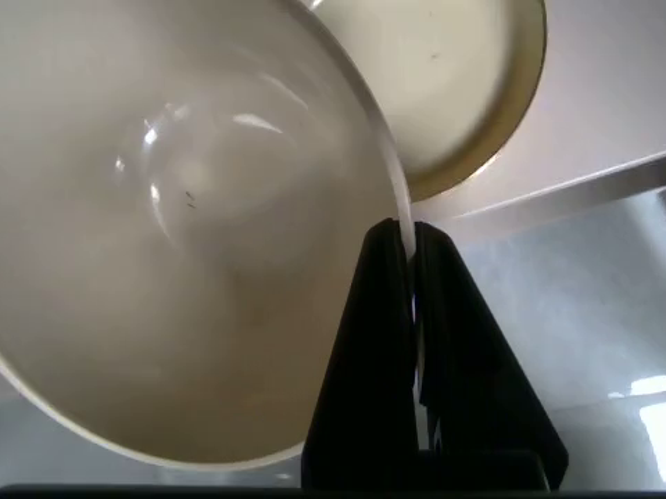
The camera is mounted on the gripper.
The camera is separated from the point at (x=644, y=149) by 8.0 in.
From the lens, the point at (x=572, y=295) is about 22.7 in away.
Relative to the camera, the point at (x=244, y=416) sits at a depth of 6.1 in.
